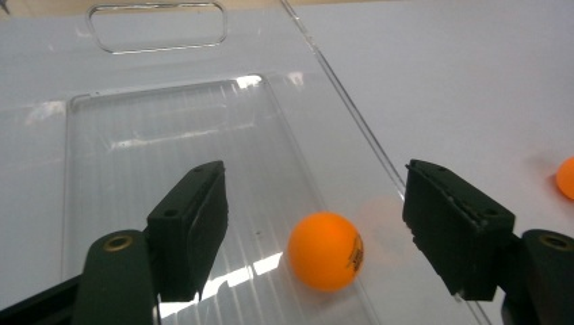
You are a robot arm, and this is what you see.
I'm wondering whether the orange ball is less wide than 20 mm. no
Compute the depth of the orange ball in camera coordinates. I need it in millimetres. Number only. 140
